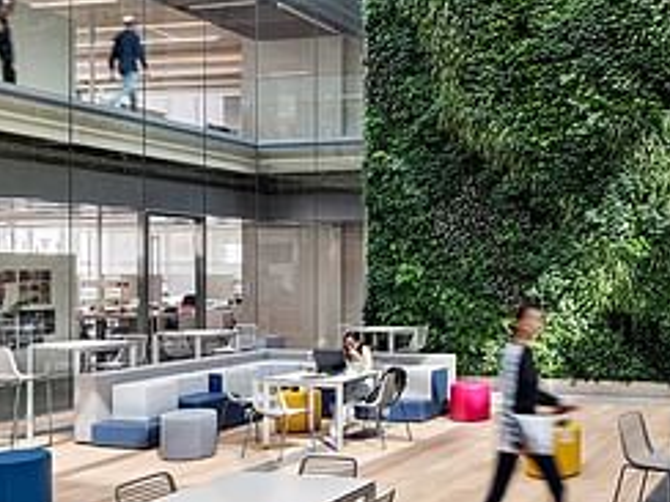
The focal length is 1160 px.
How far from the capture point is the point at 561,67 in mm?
18007

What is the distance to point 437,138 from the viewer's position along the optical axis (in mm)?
19377

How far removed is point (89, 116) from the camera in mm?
17658

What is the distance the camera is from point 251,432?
48.2 feet

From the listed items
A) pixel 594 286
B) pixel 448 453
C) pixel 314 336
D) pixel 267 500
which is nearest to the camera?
pixel 267 500

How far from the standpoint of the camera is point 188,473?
1224 centimetres

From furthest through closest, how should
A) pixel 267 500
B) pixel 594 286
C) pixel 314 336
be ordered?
pixel 314 336
pixel 594 286
pixel 267 500

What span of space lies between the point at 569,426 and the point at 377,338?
7.91 metres

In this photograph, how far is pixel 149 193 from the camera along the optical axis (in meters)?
19.2

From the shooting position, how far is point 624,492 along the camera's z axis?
35.6 ft

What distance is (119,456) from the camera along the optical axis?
13.5 m

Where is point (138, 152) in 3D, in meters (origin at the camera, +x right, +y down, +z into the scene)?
(-3.08, -1.60, 18.88)

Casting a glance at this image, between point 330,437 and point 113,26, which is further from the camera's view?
point 113,26

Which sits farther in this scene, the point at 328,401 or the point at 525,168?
the point at 525,168

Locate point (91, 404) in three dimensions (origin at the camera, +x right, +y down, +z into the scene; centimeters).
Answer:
(-284, 179, 1447)

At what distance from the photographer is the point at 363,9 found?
2019cm

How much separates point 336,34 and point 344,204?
3112 millimetres

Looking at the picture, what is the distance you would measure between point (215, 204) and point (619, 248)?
23.8 ft

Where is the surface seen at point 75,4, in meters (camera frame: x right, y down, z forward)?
(-3.80, -3.67, 17.46)

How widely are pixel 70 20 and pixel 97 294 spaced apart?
4.07 m

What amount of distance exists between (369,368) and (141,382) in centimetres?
274

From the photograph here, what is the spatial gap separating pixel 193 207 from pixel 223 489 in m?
13.4

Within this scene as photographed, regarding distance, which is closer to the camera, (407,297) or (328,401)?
(328,401)
